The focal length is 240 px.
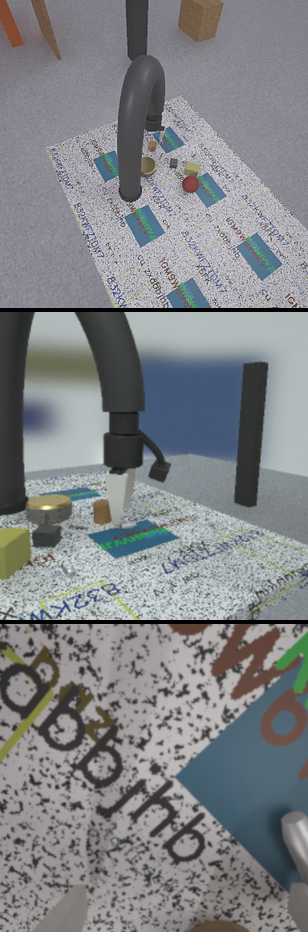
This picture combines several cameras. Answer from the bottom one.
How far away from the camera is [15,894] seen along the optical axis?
0.10 meters

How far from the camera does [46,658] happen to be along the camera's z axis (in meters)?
0.08

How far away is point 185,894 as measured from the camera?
99mm

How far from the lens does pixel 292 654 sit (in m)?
0.08

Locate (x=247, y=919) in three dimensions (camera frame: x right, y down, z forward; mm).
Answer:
(41, 62, 101)

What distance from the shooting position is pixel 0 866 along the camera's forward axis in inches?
3.92

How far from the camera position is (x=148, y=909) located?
0.333 ft

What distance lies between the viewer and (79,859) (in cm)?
9.7

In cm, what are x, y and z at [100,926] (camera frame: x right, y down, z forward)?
(-2.5, 6.8, 10.5)

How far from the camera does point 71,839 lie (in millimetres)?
95

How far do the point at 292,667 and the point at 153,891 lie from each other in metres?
0.10

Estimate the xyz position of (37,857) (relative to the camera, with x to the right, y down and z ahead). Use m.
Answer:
(-0.048, 0.033, 0.098)

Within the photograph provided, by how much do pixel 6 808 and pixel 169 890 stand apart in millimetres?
73

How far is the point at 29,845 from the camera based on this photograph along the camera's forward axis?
97mm
